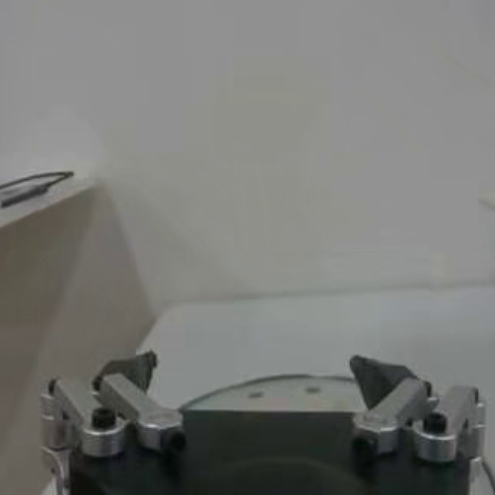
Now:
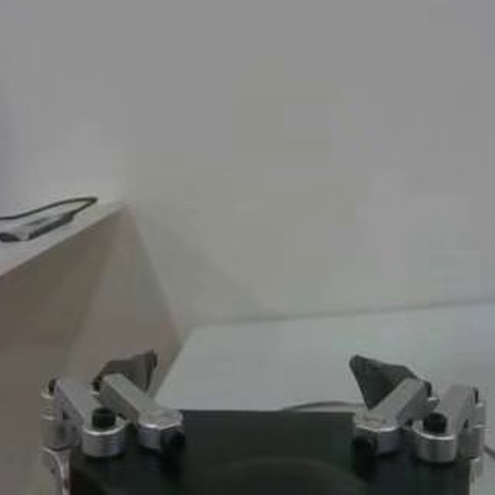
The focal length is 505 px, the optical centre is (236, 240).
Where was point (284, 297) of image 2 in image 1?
[259, 276]
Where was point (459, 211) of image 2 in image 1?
[430, 195]
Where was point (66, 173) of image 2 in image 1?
[44, 147]
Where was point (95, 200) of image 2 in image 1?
[71, 175]
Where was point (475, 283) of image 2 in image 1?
[445, 266]
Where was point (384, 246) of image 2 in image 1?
[357, 228]
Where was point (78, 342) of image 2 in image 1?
[53, 318]
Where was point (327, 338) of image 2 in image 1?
[298, 316]
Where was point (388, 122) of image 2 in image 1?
[365, 106]
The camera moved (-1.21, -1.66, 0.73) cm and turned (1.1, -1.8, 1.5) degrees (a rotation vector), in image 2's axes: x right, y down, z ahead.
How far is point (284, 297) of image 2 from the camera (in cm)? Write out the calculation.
Match in image 1: (259, 276)
Lens distortion: small
Without the rotation = (259, 276) rotated by (-1.1, 1.8, -1.5) degrees = (276, 285)
Disparity in y = 285 - 297 = -12 px
Pixels from centre = 285 - 240 = 45 px
Depth = (focal length * move down - pixels from centre * move ahead) / disparity = (505 * (-1.66) - 45 * 0.73) / (-12) = (-838.3 - 32.85) / (-12) = -871.15 / (-12) = 72.6 cm
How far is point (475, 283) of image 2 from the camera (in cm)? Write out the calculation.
Match in image 1: (445, 266)
Lens distortion: small
Without the rotation = (445, 266) rotated by (-1.1, 1.8, -1.5) degrees = (465, 270)
Disparity in y = 270 - 283 = -13 px
Pixels from centre = 270 - 240 = 30 px
Depth = (focal length * move down - pixels from centre * move ahead) / disparity = (505 * (-1.66) - 30 * 0.73) / (-13) = (-838.3 - 21.9) / (-13) = -860.2 / (-13) = 66.2 cm
